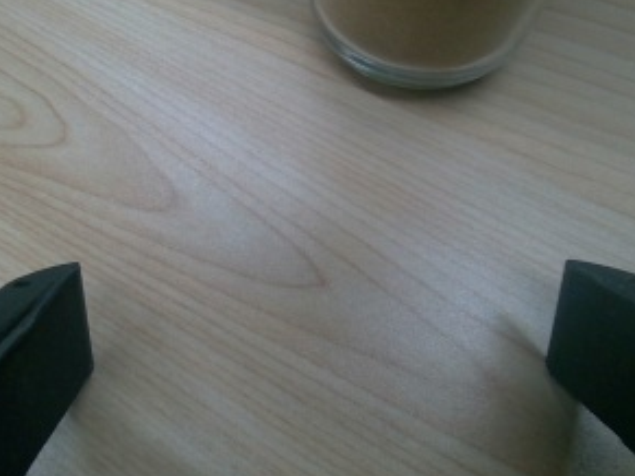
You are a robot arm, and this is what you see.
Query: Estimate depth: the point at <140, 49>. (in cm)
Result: The depth is 12.1 cm.
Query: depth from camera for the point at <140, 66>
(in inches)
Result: That's 4.6 in.
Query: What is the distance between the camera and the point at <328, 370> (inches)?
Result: Estimated at 3.4 in.
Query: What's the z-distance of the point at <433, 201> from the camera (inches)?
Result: 4.2 in or so.
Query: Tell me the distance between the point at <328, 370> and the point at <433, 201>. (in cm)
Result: About 4.4 cm, straight-line.
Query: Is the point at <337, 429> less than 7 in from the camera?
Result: yes
